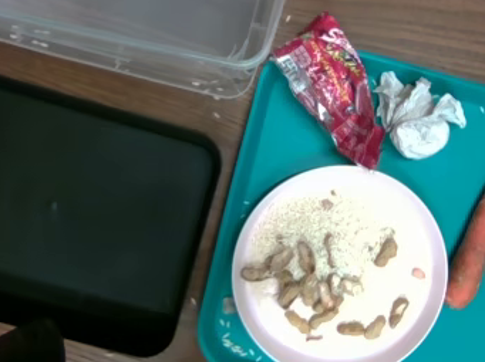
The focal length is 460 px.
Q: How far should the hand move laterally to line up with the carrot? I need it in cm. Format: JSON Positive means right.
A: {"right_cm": 15.9}
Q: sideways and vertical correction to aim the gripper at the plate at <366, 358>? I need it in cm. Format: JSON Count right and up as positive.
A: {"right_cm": 7.2, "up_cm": -24.8}
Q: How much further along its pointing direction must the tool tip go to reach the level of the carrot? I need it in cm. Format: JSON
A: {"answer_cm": 25.4}
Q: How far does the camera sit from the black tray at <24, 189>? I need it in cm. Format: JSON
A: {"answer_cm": 39.4}
